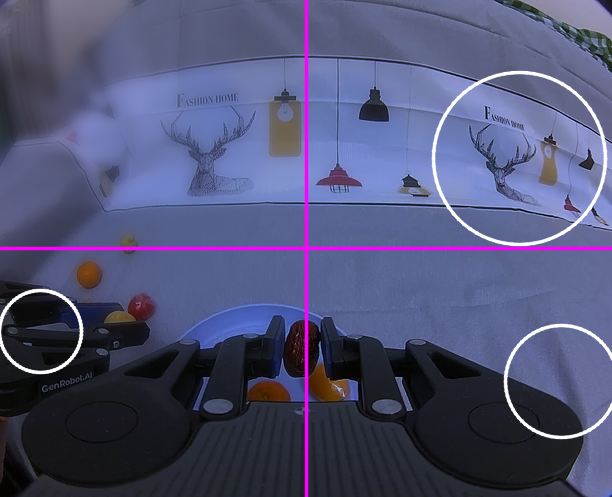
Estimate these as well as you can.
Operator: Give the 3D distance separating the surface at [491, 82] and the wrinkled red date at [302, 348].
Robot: approximately 63.0 cm
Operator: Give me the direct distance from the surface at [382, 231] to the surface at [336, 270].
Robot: approximately 10.7 cm
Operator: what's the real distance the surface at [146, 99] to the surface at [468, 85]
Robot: approximately 65.3 cm
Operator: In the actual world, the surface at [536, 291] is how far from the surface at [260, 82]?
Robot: approximately 59.1 cm
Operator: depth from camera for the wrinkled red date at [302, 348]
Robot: approximately 12.3 cm
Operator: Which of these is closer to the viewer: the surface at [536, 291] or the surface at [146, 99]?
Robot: the surface at [536, 291]
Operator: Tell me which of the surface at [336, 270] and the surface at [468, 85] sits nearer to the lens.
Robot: the surface at [336, 270]
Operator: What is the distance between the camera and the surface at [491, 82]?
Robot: approximately 41.3 cm
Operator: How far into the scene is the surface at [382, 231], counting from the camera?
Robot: approximately 41.3 cm
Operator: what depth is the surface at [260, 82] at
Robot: approximately 46.9 cm
